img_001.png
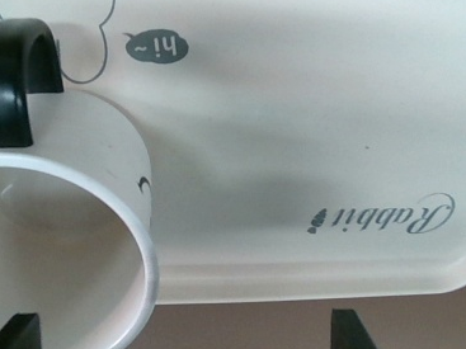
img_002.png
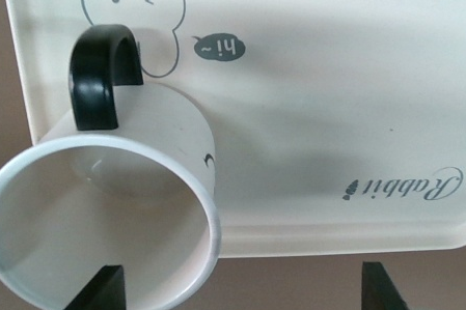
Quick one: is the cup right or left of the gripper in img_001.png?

left

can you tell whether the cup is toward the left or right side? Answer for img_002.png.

left

